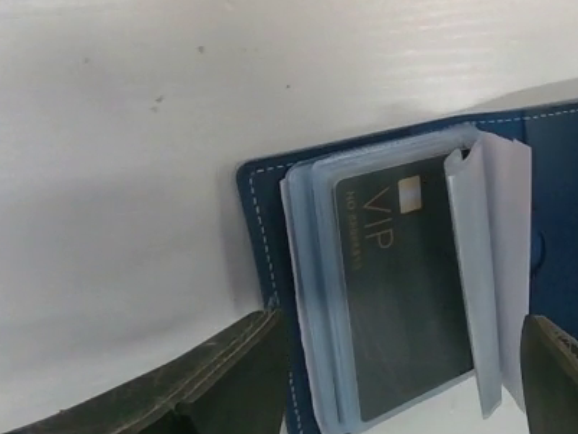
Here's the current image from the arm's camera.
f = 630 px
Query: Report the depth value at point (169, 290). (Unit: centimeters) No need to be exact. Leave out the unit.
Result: 19
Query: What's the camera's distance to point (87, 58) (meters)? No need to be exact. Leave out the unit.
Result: 0.17
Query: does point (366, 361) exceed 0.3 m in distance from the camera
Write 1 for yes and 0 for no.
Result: 0
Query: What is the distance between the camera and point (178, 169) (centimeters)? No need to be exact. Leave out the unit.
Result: 18
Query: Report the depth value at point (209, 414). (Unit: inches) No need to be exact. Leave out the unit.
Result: 4
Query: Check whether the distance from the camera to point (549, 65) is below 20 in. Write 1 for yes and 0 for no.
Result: 1
